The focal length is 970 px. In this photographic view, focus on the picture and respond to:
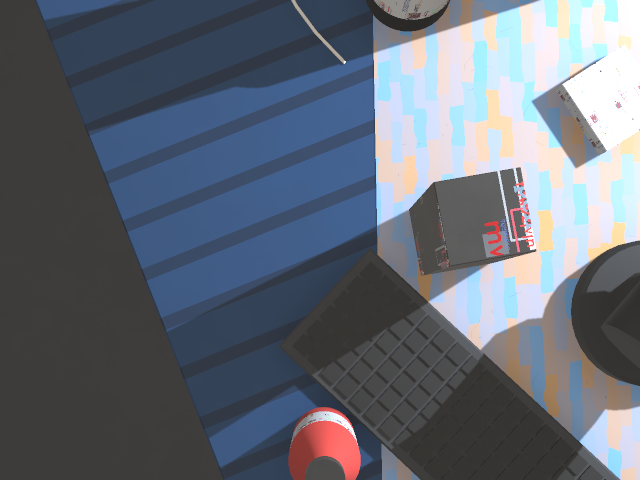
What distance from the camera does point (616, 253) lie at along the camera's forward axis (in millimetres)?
918

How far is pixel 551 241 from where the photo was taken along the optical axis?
3.129 ft

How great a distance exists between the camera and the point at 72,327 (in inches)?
61.52

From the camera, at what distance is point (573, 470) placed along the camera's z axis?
922 mm

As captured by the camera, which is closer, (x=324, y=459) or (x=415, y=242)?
(x=324, y=459)

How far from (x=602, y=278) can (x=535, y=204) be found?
9.8cm

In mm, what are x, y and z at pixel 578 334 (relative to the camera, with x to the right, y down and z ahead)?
(247, 90, 929)

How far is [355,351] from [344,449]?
0.550 feet

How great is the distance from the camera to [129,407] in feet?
5.10

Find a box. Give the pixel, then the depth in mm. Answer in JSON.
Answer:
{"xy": [606, 99], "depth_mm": 937}

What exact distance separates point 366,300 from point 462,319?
0.10 meters

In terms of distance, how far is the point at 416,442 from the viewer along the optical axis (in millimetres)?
927

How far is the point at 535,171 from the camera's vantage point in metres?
0.96

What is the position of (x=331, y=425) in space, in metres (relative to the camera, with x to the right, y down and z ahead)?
(0.010, 0.154, 0.804)

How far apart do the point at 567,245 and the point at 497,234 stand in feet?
0.77

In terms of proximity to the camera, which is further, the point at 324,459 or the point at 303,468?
the point at 303,468

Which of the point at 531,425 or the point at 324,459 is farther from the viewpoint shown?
the point at 531,425

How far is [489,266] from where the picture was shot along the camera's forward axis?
3.124 ft
